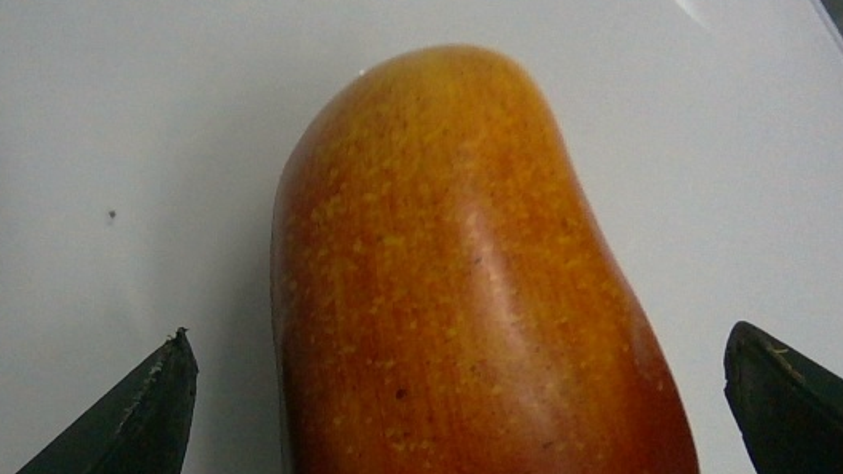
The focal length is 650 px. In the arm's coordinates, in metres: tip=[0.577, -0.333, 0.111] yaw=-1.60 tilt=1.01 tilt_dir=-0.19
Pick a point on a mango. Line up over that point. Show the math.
Mango: pixel (473, 351)
Where the gripper would land: (454, 365)
Offset right in the image ≈ -0.006 m (measured parallel to the ground, though from here the point appears right of the landing spot)
Offset up in the image ≈ -0.004 m
Image right, in the arm's axes = (cos(yaw), sin(yaw)) = (cos(-1.60), sin(-1.60)) = (-0.029, -1.000)
Image up, in the arm's axes = (-sin(yaw), cos(yaw)) = (1.000, -0.029)
Move = offset right × image right + offset up × image up = -0.006 × (-0.029, -1.000) + (-0.004) × (1.000, -0.029) = (-0.004, 0.006) m
Target = tip + move = (0.577, -0.333) + (-0.004, 0.006) = (0.573, -0.327) m
Length of the move = √((-0.004)² + 0.006²) = 0.007 m
Lined up before moving (within 0.02 m)? 0.007 < 0.02, so yes
